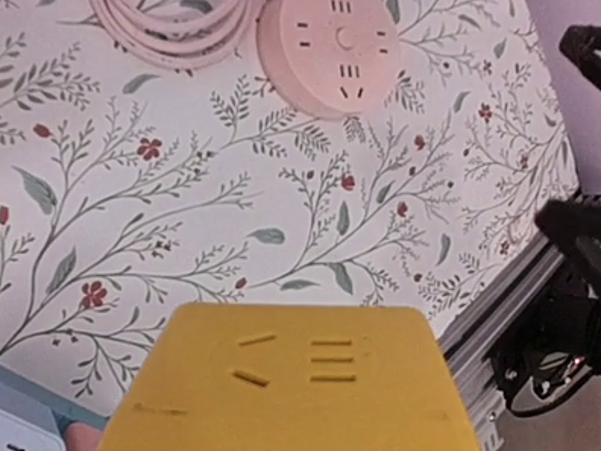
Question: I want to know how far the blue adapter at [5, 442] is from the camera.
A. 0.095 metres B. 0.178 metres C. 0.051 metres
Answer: B.

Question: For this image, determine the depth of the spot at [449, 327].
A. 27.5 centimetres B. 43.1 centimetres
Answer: B.

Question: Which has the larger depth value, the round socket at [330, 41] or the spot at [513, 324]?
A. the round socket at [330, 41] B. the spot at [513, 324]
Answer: B.

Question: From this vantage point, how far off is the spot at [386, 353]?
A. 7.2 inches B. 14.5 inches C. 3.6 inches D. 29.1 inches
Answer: C.

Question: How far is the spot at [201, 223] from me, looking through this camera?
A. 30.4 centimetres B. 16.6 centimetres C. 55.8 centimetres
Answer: A.

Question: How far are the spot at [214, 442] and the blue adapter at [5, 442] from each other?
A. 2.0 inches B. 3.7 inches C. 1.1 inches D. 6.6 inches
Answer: D.

